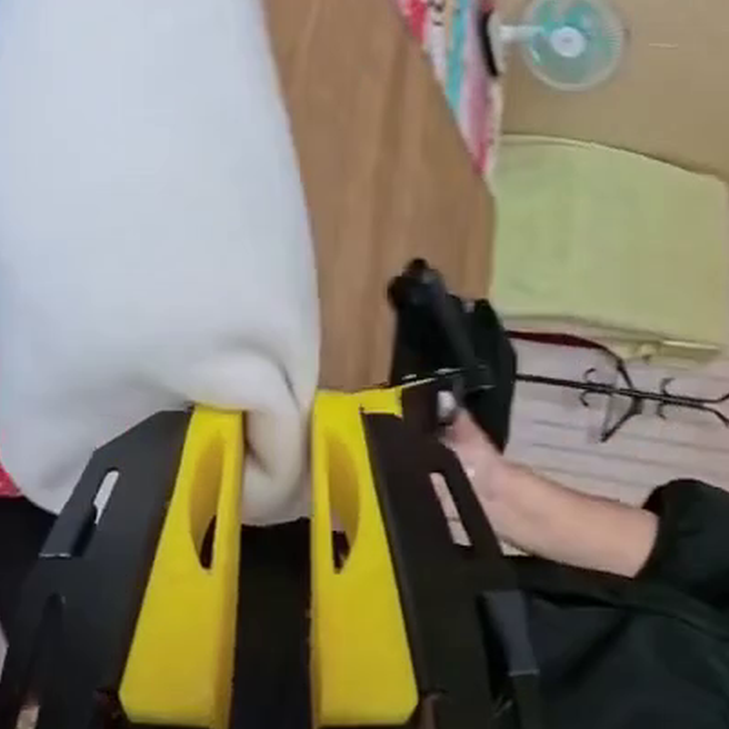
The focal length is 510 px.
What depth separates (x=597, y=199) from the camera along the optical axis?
285.6 cm

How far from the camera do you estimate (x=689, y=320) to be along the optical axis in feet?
9.14

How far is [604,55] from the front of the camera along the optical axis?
1686mm

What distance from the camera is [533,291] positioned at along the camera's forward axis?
9.522 feet

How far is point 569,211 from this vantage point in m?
2.88

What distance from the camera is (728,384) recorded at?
9.677 feet

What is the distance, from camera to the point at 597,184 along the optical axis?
2.86m

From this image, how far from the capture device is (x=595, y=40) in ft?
5.40

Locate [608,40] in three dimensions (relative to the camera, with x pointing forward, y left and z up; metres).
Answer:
(1.633, -0.956, 1.217)

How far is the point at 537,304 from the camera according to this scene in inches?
114.11
